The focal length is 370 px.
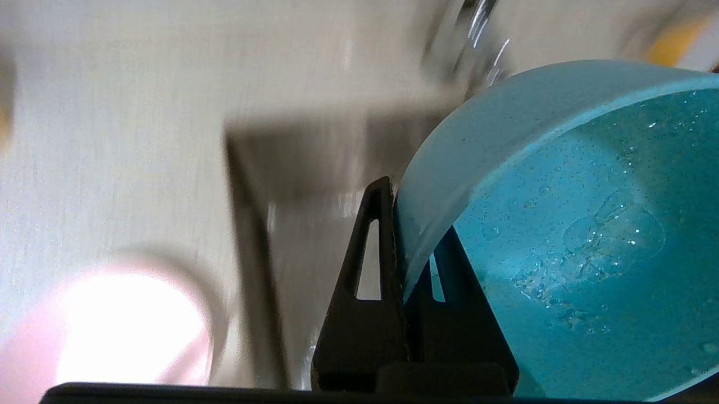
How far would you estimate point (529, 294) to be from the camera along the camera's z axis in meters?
0.18

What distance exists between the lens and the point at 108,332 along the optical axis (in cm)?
30.9

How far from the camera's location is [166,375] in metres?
0.29
